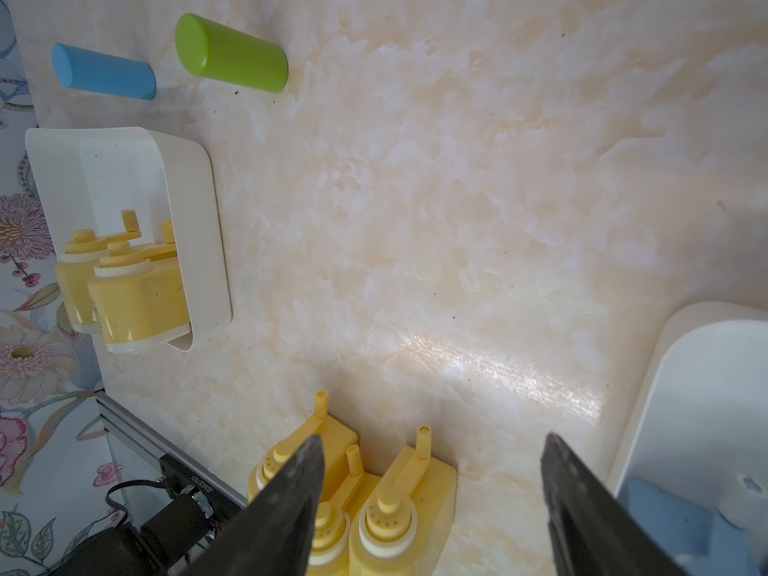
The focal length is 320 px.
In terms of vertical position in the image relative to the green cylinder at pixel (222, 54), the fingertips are further down.
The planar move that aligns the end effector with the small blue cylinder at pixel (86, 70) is 11.0 inches left and 4.3 inches up.
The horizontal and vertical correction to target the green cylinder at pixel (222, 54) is 4.9 inches left and 4.4 inches up.
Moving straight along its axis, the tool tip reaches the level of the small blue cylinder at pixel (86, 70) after 9.2 inches.
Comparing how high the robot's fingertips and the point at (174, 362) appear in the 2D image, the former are lower.
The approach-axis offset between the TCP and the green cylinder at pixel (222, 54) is 6.3 inches.
